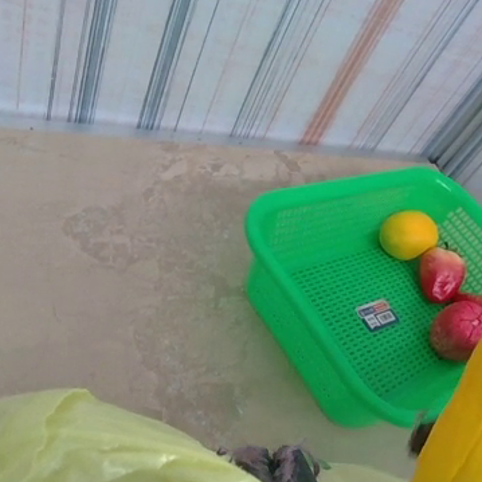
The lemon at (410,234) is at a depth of 66.9 centimeters.
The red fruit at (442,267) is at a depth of 66.5 centimeters.
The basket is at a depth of 62.8 centimeters.
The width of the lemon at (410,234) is 7.5 centimeters.
